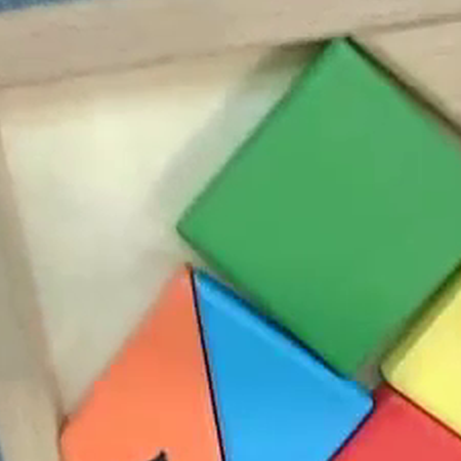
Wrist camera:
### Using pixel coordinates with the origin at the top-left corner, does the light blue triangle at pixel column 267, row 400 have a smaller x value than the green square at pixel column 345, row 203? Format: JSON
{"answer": "yes"}

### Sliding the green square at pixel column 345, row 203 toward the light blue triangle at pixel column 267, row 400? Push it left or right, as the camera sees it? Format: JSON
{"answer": "left"}

